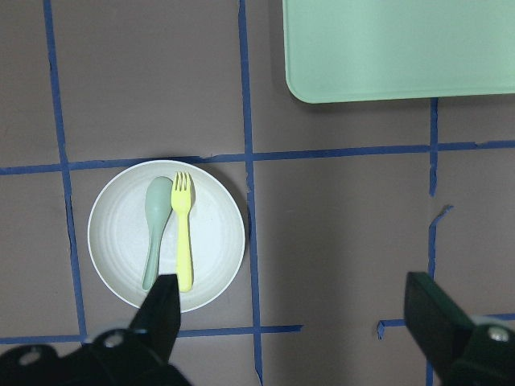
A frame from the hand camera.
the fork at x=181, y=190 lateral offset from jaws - left by 12.2 cm
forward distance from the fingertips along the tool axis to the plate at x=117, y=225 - 31.9 cm
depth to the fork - 47.3 cm
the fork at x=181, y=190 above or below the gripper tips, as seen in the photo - above
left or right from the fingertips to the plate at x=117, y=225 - left
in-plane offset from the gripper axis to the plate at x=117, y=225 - left by 21.0 cm, down by 7.4 cm
